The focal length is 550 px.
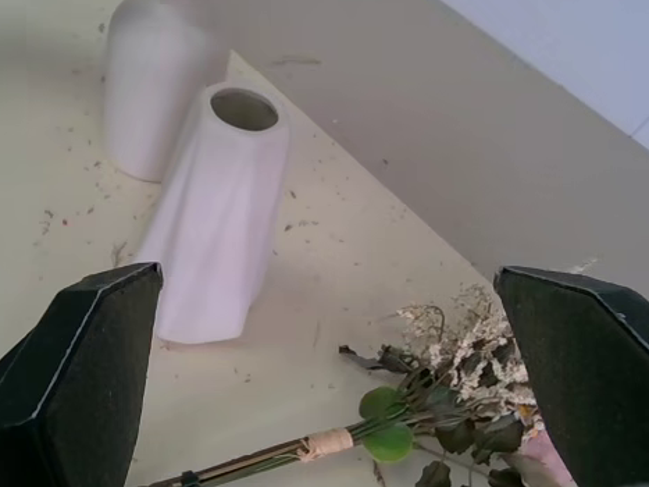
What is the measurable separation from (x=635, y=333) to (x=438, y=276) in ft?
1.19

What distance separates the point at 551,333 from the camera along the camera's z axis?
90mm

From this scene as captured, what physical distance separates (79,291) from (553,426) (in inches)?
2.97

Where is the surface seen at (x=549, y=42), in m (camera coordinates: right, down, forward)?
(0.276, -0.247, 0.681)

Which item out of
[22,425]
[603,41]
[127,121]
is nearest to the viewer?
[22,425]

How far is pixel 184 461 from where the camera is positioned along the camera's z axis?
274mm

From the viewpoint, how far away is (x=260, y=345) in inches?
13.13

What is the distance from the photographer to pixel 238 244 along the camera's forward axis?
25.8cm

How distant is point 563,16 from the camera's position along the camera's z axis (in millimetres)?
658

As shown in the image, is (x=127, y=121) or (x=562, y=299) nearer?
(x=562, y=299)

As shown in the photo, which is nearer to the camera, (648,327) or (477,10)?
(648,327)

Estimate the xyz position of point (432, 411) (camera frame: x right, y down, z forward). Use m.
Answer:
(0.057, 0.088, 0.296)

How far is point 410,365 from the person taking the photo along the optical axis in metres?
0.32

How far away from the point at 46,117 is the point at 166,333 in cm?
20.6

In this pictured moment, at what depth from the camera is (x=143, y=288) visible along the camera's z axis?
0.310ft

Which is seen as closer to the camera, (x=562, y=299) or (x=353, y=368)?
(x=562, y=299)

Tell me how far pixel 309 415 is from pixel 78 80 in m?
0.32

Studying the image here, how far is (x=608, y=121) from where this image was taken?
680 mm

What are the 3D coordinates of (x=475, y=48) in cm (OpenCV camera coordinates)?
(20.5, -26.5, 74.9)

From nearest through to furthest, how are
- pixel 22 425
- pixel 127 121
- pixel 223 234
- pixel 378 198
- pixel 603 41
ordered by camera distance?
1. pixel 22 425
2. pixel 223 234
3. pixel 127 121
4. pixel 378 198
5. pixel 603 41

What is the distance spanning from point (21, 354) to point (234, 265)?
0.20 meters

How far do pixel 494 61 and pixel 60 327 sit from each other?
0.76 m

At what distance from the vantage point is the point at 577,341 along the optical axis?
8.3 cm
